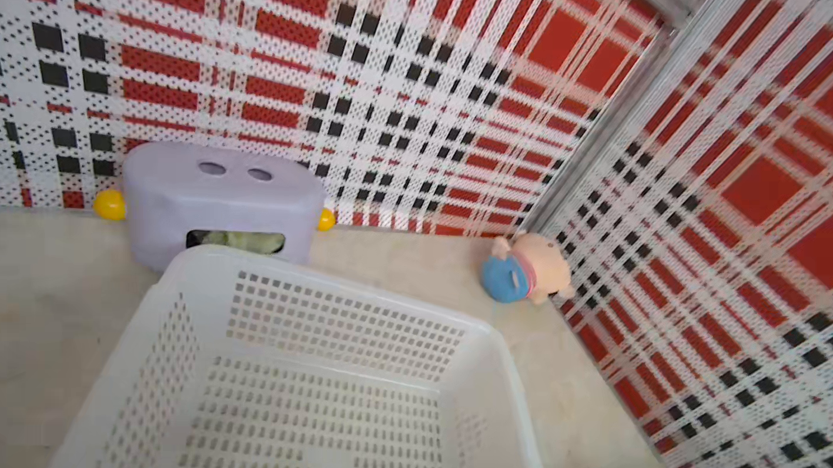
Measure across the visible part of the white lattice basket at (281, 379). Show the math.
True size ≈ 35.9 cm
Edges: (68, 431), (534, 442)
Size in the image = √((534 − 68)² + (442 − 431)²) = 466 px
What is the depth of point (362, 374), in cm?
47.3
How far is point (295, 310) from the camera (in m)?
0.412
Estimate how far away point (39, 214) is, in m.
0.432
